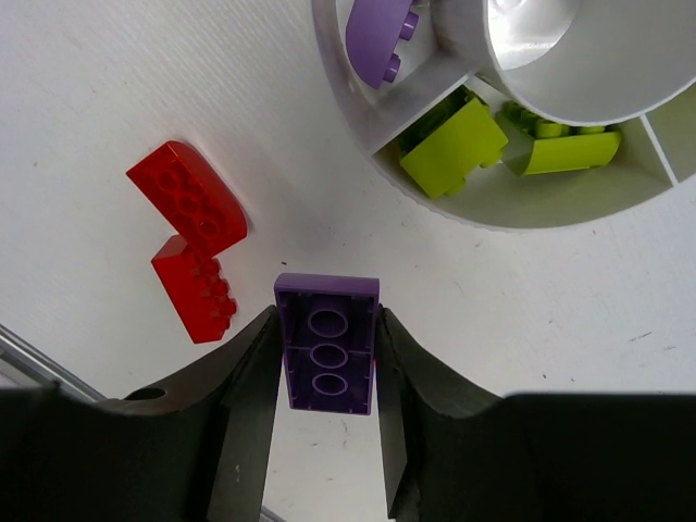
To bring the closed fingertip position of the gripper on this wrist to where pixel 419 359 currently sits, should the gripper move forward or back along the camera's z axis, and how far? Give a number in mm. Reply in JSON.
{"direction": "back", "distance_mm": 54}

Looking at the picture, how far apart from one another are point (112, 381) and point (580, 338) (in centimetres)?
35.9

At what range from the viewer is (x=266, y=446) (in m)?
0.11

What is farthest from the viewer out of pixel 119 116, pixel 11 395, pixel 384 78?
pixel 119 116

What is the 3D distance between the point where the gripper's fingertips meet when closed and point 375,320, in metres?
0.02

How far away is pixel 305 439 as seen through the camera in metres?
0.37

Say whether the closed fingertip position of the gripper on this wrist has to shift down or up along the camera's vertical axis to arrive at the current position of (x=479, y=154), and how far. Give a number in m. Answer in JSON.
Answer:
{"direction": "up", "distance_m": 0.054}

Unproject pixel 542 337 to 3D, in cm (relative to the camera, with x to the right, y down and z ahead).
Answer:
(13.7, 4.9, 29.9)

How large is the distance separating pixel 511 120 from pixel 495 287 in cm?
13.5

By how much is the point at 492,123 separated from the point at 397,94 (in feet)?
0.24

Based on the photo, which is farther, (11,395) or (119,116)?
(119,116)

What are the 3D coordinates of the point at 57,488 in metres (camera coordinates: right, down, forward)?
(-0.026, 0.020, 0.037)

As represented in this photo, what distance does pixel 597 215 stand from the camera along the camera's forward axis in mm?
150

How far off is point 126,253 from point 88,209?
0.04 metres

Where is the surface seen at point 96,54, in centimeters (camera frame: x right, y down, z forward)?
(-12.8, -10.8, 21.4)

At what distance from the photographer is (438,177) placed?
0.481 ft

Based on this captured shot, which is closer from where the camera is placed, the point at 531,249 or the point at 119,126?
the point at 119,126

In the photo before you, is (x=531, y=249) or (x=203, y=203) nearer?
(x=203, y=203)

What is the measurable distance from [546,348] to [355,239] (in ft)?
0.53

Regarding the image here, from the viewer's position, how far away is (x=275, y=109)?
0.737 feet

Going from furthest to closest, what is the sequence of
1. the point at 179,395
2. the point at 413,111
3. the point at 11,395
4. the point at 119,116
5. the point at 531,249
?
the point at 531,249 > the point at 119,116 > the point at 413,111 > the point at 179,395 > the point at 11,395

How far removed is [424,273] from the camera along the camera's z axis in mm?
274

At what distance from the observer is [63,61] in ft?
0.71

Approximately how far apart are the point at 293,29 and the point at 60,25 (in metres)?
0.12

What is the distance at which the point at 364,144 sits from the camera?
0.461 feet

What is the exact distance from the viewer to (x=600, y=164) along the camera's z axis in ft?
0.53

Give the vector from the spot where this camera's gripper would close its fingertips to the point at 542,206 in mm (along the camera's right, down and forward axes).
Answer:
(78, -39, 7)
